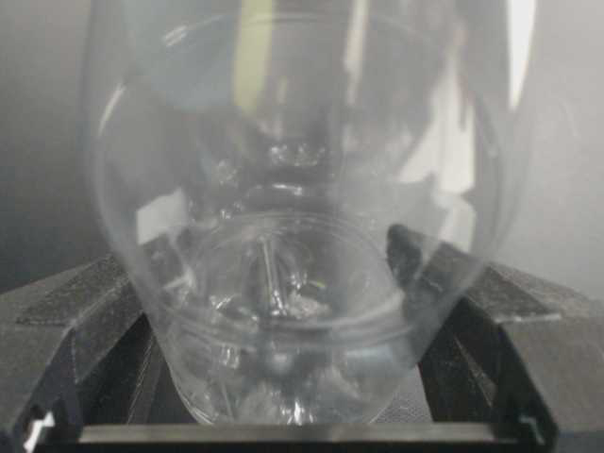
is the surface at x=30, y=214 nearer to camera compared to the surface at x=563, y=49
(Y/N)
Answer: Y
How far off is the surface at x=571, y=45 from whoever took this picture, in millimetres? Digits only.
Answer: 230
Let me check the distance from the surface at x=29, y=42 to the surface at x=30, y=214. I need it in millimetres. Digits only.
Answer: 62
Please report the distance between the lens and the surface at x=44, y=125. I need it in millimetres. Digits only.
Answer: 208
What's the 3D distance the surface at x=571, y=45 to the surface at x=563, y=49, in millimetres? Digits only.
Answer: 3
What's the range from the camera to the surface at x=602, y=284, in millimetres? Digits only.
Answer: 212
